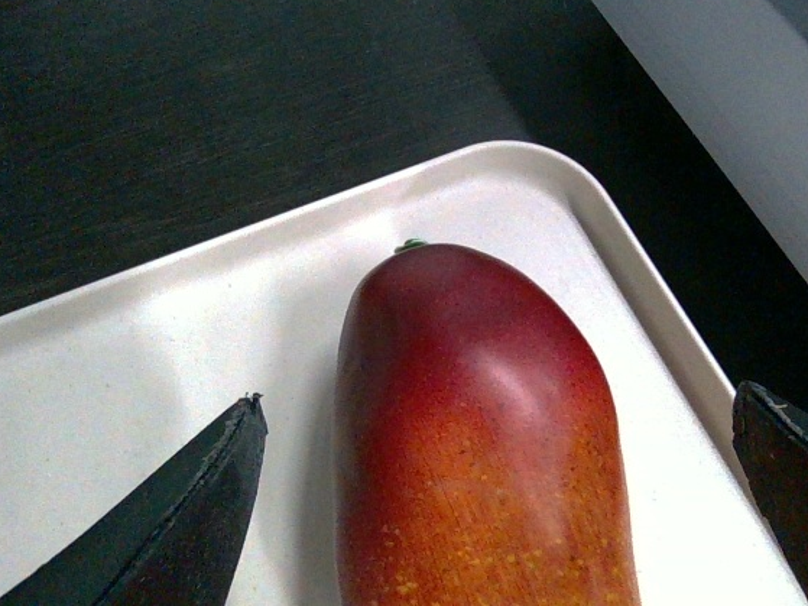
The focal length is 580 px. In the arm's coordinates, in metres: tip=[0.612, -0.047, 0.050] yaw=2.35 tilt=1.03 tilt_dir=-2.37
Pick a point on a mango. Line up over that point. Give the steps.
Mango: at (474, 433)
Spot straight below the gripper: (493, 413)
Offset right in the image ≈ -0.004 m
Offset up in the image ≈ -0.004 m
Image right, in the arm's axes = (cos(yaw), sin(yaw)) = (cos(2.35), sin(2.35)) = (-0.703, 0.711)
Image up, in the arm's axes = (-sin(yaw), cos(yaw)) = (-0.711, -0.703)
Move = offset right * image right + offset up * image up = -0.004 * (-0.703, 0.711) + (-0.004) * (-0.711, -0.703) = (0.006, 0.000) m
Target = tip + move = (0.612, -0.047) + (0.006, 0.000) = (0.618, -0.047) m
Distance to move = sqrt(0.006^2 + 0.000^2) = 0.006 m
Lined up before the move (within 0.02 m)? 0.006 < 0.02, so yes
